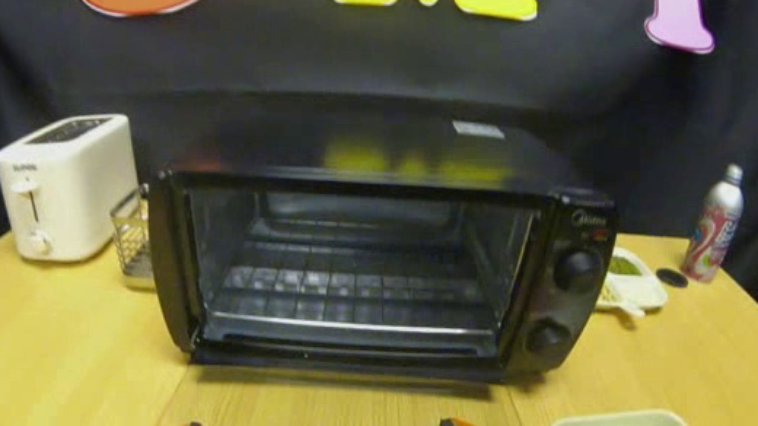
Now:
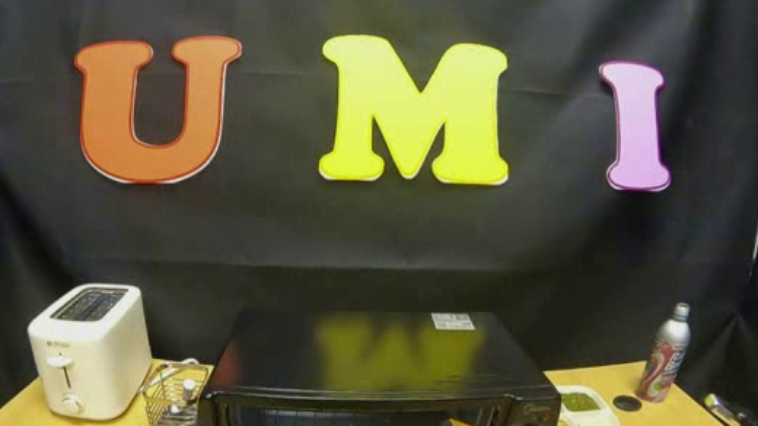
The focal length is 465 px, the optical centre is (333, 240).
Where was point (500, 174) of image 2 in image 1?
[529, 9]
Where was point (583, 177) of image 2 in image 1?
[620, 26]
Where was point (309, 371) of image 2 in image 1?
[301, 159]
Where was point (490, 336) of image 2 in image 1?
[523, 144]
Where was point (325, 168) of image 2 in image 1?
out of view
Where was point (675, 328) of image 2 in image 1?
[727, 193]
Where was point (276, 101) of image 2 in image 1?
out of view
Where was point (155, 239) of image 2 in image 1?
[150, 72]
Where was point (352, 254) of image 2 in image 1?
[364, 87]
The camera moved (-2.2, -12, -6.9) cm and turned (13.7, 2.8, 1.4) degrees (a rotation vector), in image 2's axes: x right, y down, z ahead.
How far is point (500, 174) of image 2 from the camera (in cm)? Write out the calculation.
Same point in image 1: (529, 9)
Lens distortion: too large to triangulate
Depth by eye ≈ 75.5 cm
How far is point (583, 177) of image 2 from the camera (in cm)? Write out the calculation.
Same point in image 1: (620, 26)
Lens distortion: too large to triangulate
Depth by eye ≈ 74.1 cm
